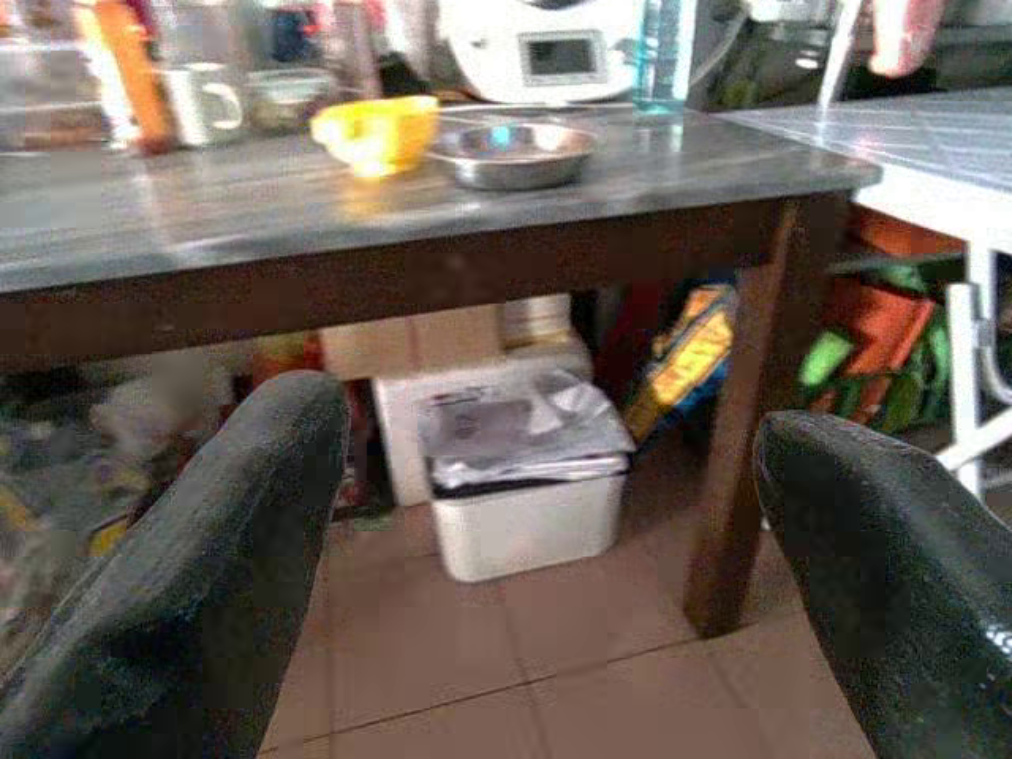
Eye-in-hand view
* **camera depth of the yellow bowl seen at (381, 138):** 0.590 meters
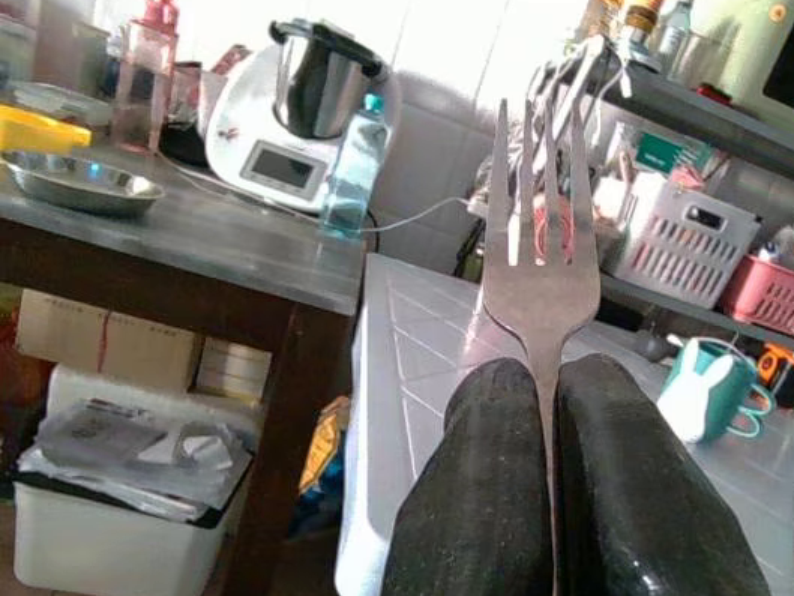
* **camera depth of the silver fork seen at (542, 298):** 0.118 meters
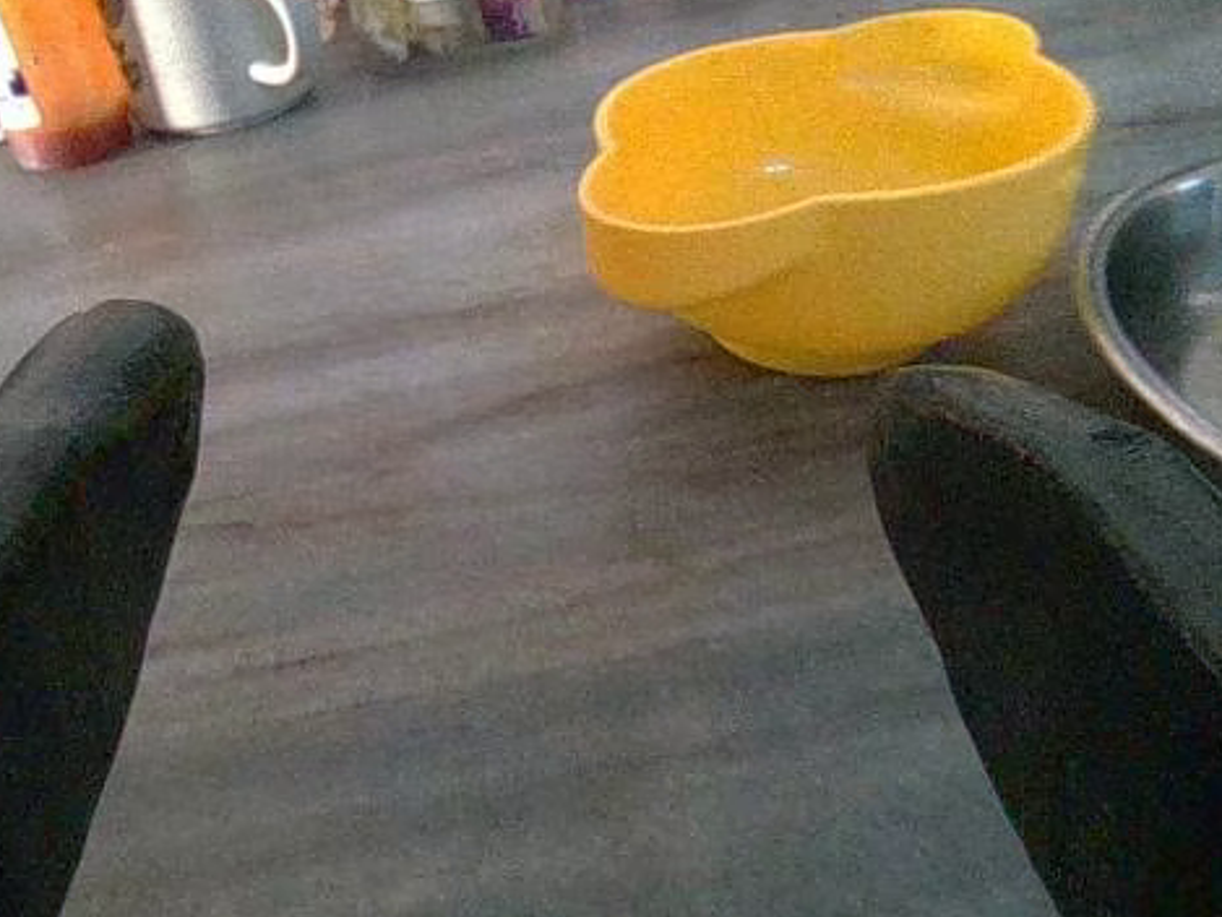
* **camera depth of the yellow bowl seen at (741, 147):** 0.282 meters
